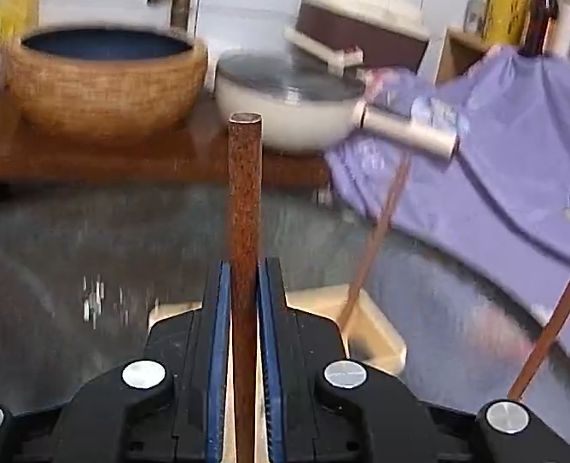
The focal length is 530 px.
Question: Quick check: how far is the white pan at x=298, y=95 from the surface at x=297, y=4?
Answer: 47.2 cm

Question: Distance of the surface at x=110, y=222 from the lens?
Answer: 66.1 cm

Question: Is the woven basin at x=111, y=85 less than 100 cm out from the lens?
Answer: yes

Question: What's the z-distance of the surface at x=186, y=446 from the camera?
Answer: 7.3 cm

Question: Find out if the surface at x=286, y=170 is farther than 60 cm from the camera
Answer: yes

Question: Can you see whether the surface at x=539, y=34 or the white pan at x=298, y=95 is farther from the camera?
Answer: the surface at x=539, y=34

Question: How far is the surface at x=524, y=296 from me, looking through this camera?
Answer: 81.6 cm

